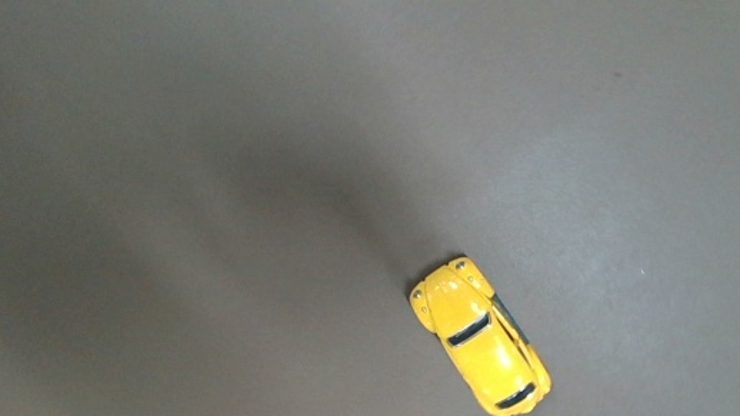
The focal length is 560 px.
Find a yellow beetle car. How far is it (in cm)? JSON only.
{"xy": [456, 303], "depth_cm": 30.1}
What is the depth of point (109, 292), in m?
0.341
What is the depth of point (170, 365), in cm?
34.9
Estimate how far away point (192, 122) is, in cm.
32.3
